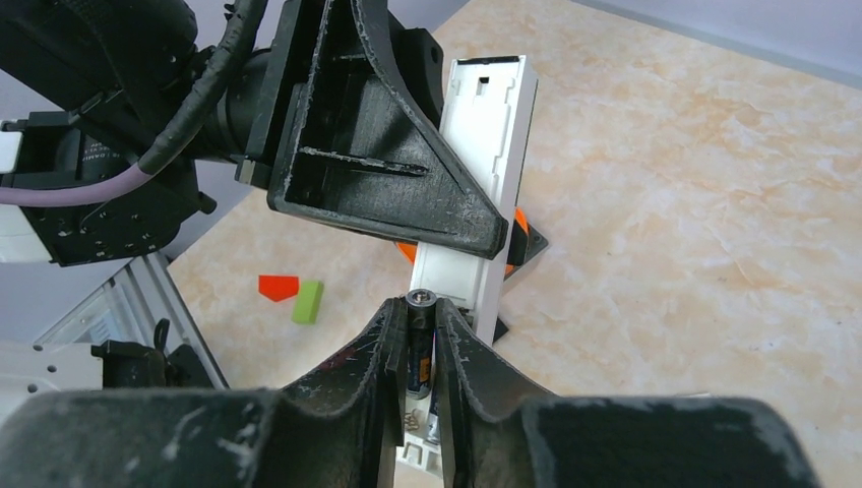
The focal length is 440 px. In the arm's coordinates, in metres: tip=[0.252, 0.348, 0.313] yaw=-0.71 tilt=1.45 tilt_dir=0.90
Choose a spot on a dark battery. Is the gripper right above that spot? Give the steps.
Dark battery: at (419, 351)
Where the gripper would land: (419, 307)
Gap right in the image ≈ 0.000 m
Gap up in the image ≈ -0.016 m
Image right, in the arm's axes = (cos(yaw), sin(yaw)) = (cos(-0.71), sin(-0.71)) = (0.758, -0.652)
Image up, in the arm's axes = (-sin(yaw), cos(yaw)) = (0.652, 0.758)
Move = gap right × image right + gap up × image up = 0.000 × (0.758, -0.652) + (-0.016) × (0.652, 0.758) = (-0.010, -0.012) m
Goal = tip + move = (0.252, 0.348) + (-0.010, -0.012) = (0.242, 0.336) m
Length of the move = √((-0.010)² + (-0.012)²) = 0.016 m
Lined up (within 0.02 m)? 0.016 < 0.02, so yes
